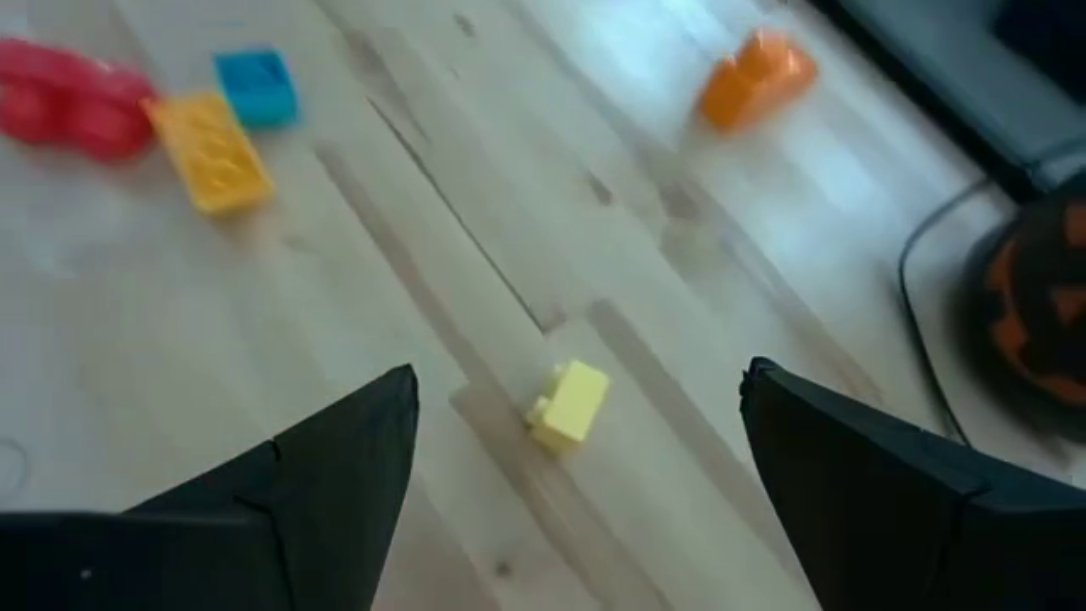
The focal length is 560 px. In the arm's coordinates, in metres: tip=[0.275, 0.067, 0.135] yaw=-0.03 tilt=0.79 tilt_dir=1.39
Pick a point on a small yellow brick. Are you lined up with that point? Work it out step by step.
Small yellow brick: pixel (569, 404)
Spot straight below the gripper: (511, 482)
Gap right in the picture ≈ 0.021 m
Gap up in the picture ≈ 0.030 m
Picture right, in the arm's axes = (cos(yaw), sin(yaw)) = (cos(-0.03), sin(-0.03)) = (1.000, -0.030)
Picture up, in the arm's axes = (-sin(yaw), cos(yaw)) = (0.030, 1.000)
Move = gap right · picture right + gap up · picture up = 0.021 · (1.000, -0.030) + 0.030 · (0.030, 1.000) = (0.022, 0.029) m
Target = tip + move = (0.275, 0.067) + (0.022, 0.029) = (0.297, 0.096) m
Distance to move = √(0.022² + 0.029²) = 0.036 m
Lined up (within 0.02 m)? 0.036 ≥ 0.02, so no
